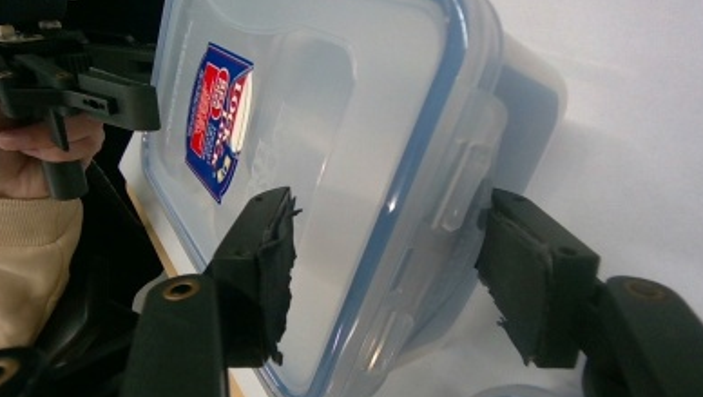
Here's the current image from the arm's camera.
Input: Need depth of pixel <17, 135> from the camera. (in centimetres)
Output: Looks like 24.9 cm.
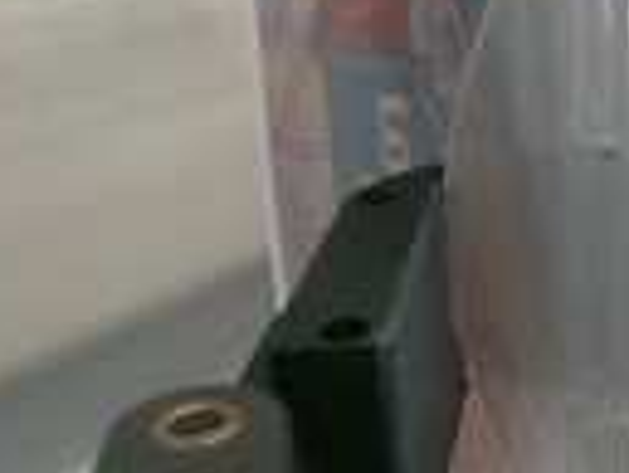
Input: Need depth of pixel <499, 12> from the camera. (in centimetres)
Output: Looks like 10.6 cm.
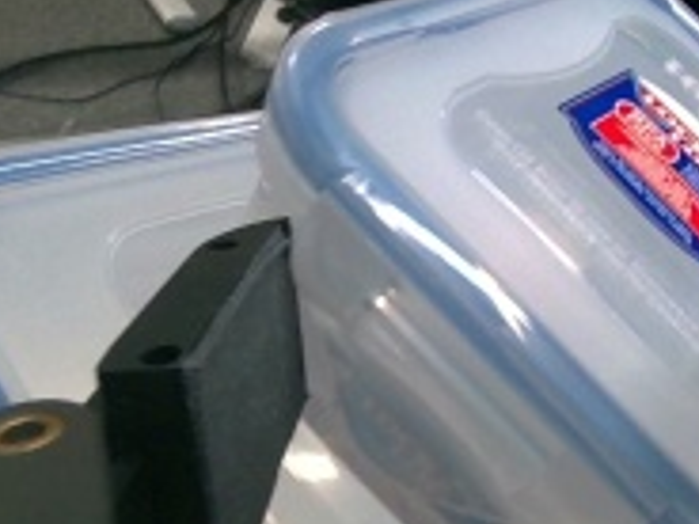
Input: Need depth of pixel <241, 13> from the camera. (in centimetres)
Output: Looks like 176.5 cm.
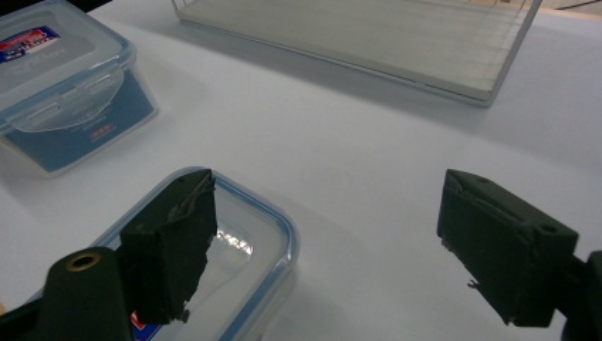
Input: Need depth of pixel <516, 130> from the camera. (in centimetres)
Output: Looks like 23.8 cm.
